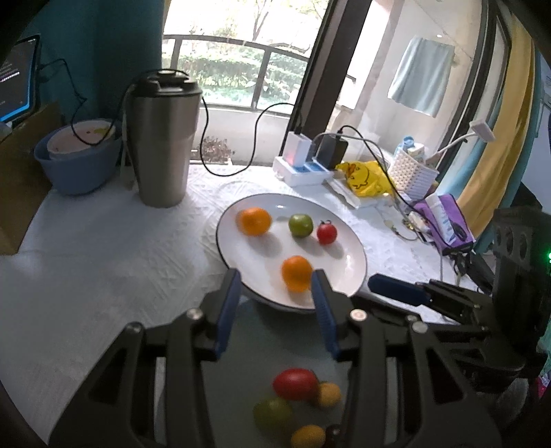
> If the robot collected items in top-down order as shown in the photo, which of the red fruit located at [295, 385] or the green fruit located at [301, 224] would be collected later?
The red fruit.
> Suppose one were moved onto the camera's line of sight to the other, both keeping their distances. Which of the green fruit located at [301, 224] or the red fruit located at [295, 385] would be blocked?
The green fruit.
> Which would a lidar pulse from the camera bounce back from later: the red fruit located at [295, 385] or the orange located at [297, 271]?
The orange.
